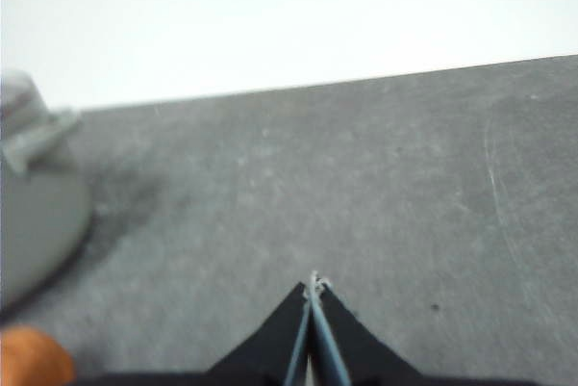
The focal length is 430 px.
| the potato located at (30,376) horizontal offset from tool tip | Left 15.1 cm |
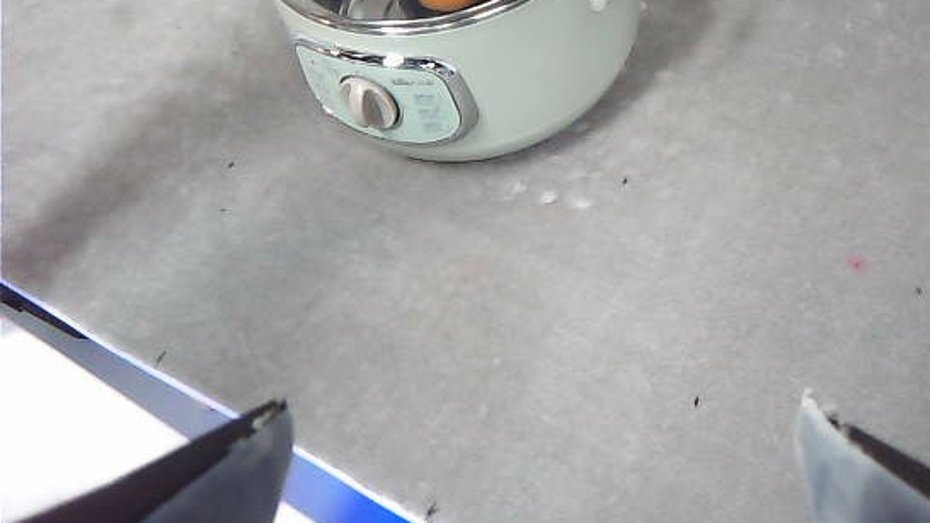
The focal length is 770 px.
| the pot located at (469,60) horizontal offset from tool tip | Left 5.1 cm |
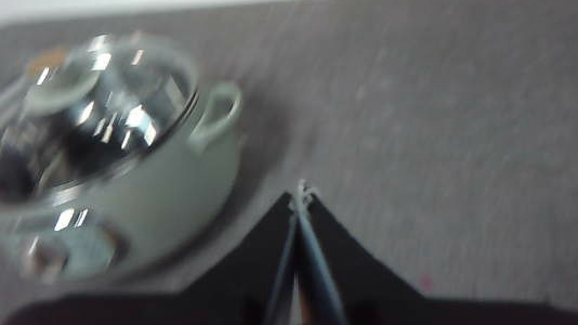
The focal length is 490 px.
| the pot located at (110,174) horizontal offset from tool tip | Left 14.9 cm |
